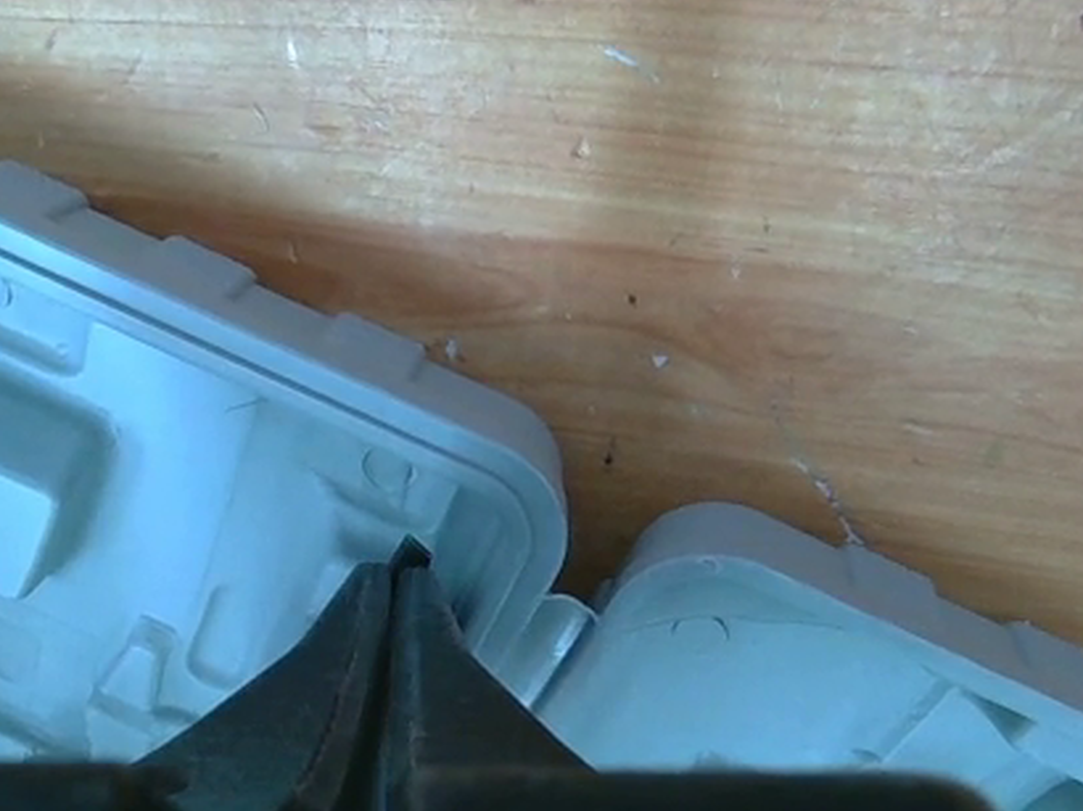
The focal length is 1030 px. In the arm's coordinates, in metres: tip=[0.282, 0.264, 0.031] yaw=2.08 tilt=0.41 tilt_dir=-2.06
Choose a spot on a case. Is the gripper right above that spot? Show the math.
Case: at (62, 474)
Going straight down, the gripper lands at: (411, 556)
Offset right in the image ≈ -0.054 m
Offset up in the image ≈ 0.011 m
Image right, in the arm's axes = (cos(yaw), sin(yaw)) = (cos(2.08), sin(2.08)) = (-0.487, 0.873)
Image up, in the arm's axes = (-sin(yaw), cos(yaw)) = (-0.873, -0.487)
Move = offset right × image right + offset up × image up = -0.054 × (-0.487, 0.873) + 0.011 × (-0.873, -0.487) = (0.017, -0.052) m
New position = tip + move = (0.282, 0.264) + (0.017, -0.052) = (0.299, 0.212) m
Length of the move = √(0.017² + (-0.052)²) = 0.055 m
Lined up (within 0.02 m)? 0.055 ≥ 0.02, so no
